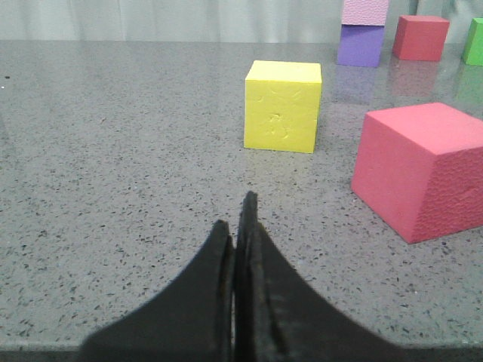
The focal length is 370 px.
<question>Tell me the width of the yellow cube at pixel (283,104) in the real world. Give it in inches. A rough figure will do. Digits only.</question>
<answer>2</answer>
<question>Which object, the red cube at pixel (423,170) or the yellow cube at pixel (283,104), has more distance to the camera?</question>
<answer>yellow cube</answer>
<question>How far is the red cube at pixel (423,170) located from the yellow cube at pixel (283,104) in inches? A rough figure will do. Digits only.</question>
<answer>5</answer>
